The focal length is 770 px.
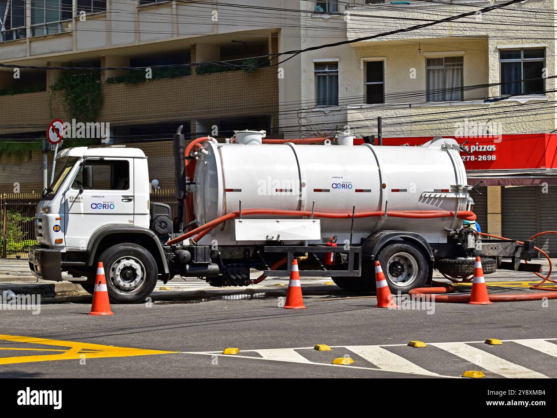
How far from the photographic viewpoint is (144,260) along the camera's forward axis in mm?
13501

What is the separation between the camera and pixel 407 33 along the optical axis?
2856 centimetres

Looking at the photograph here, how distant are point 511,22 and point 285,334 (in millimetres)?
21516

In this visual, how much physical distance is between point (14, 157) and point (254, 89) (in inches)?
527

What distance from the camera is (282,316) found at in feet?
38.2

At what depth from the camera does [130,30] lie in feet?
112

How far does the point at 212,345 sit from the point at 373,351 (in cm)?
186

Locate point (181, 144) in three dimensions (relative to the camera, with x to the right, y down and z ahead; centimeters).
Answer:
(-183, -122, 1449)

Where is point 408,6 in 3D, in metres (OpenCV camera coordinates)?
(4.89, -7.62, 28.89)

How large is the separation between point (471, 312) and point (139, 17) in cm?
2609

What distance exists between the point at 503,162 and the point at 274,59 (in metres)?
10.0

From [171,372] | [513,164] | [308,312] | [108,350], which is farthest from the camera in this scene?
[513,164]

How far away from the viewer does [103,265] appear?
12894 millimetres

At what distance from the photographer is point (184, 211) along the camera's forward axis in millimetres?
14702

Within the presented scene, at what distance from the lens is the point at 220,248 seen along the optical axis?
1418cm

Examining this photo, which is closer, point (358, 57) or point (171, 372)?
point (171, 372)

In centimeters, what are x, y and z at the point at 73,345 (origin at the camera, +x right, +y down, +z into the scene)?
(-240, 160, 902)

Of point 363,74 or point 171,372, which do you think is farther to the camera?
point 363,74

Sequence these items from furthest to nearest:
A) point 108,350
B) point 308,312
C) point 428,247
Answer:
1. point 428,247
2. point 308,312
3. point 108,350

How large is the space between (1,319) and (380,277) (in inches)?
231

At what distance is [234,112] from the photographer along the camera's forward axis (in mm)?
32320

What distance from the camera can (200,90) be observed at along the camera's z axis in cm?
3286

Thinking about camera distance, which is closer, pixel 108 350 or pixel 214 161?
pixel 108 350
